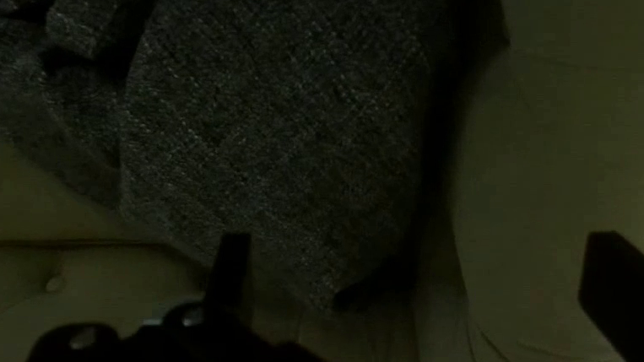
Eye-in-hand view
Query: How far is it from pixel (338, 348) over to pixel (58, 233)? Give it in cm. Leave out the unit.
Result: 29.0
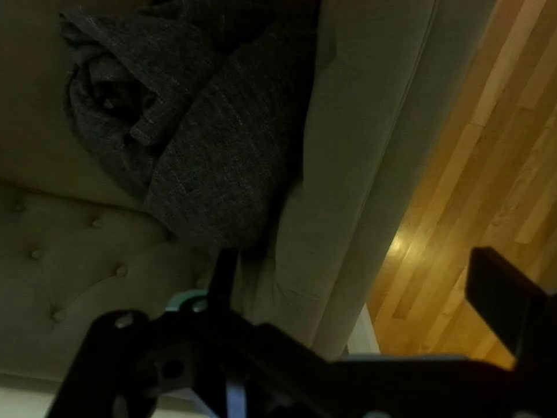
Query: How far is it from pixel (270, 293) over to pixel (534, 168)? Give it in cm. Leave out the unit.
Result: 105.1
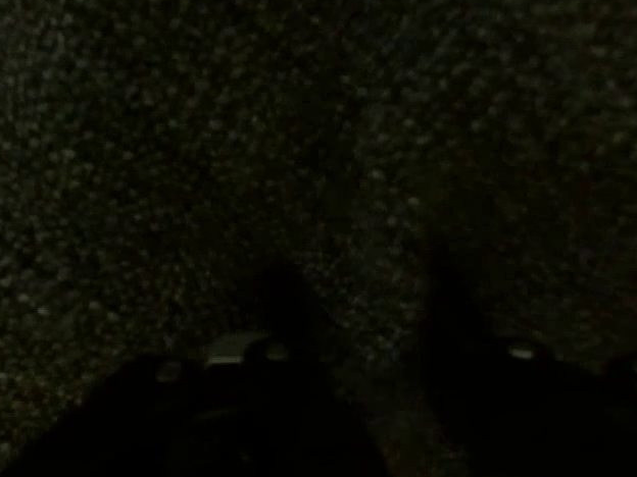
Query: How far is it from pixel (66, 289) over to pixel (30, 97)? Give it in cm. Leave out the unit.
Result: 3.6
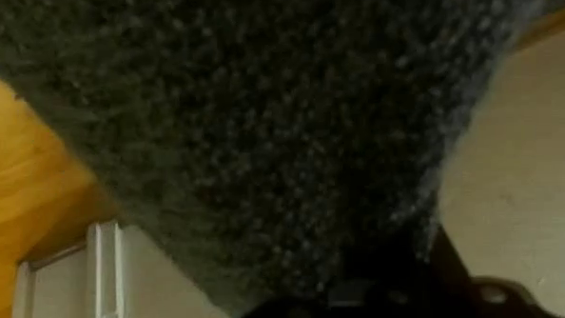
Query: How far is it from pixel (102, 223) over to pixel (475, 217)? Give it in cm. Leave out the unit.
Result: 77.0
